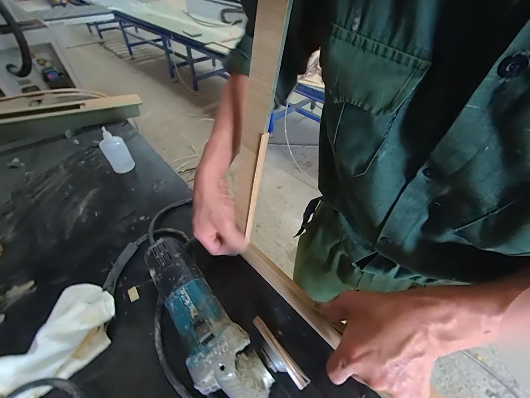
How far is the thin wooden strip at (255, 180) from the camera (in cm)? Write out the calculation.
Endpoints: (266, 133), (245, 237)
Real size ≈ 15.7 cm
Apparent size = √((266 − 245)² + (237 − 133)²) = 106 px
Focal length ≈ 230 px
Distance from the camera = focal length × real size / apparent size = 230 × 15.7 / 106 = 34.1 cm
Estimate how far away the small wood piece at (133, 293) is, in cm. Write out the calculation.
Endpoints: (131, 287), (135, 301)
Real size ≈ 2.4 cm
Apparent size = √((135 − 131)² + (301 − 287)²) = 15 px
Distance from the camera = focal length × real size / apparent size = 230 × 2.4 / 15 = 36.8 cm
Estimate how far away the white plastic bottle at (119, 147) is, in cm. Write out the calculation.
Endpoints: (101, 127), (129, 172)
Real size ≈ 12.4 cm
Apparent size = √((129 − 101)² + (172 − 127)²) = 53 px
Distance from the camera = focal length × real size / apparent size = 230 × 12.4 / 53 = 53.8 cm
